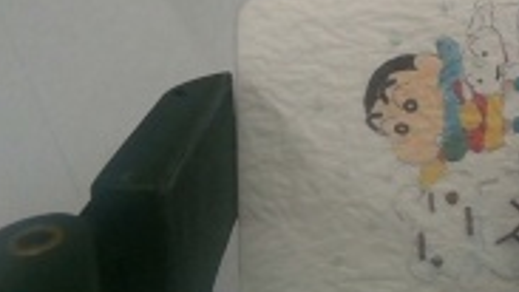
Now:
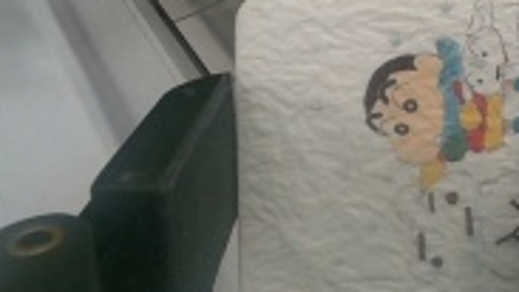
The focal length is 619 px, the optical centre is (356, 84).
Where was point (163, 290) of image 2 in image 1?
on the gripper
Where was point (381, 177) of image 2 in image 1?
moved
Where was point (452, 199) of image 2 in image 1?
moved
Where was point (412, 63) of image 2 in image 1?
moved
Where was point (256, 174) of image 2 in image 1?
moved
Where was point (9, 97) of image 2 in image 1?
out of view
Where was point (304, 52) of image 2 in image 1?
moved
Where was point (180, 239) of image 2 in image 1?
on the gripper
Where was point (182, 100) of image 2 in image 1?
on the gripper
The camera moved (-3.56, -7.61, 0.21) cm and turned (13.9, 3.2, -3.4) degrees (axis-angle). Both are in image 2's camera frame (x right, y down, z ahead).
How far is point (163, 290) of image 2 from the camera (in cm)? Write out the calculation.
In image 1: it moves with the camera, so can't triangulate
Depth by eye: about 7.0 cm
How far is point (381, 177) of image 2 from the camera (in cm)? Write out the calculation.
In image 1: it moved, so can't triangulate
Depth by eye: about 9.3 cm
